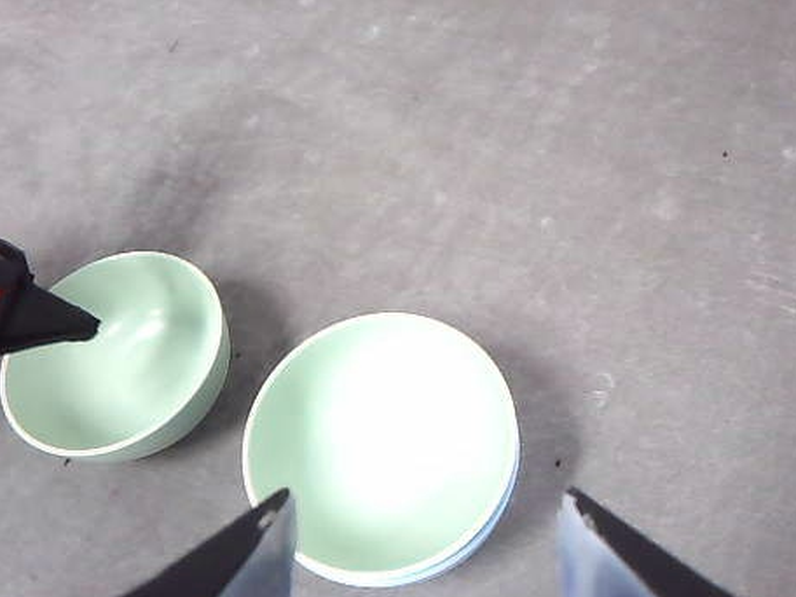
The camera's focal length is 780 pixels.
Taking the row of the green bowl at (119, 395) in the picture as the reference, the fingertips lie below it.
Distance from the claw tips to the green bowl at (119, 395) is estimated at 41.6 centimetres.
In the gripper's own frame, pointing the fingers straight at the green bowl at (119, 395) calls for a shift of 19.5 centimetres to the left and 13.1 centimetres down.
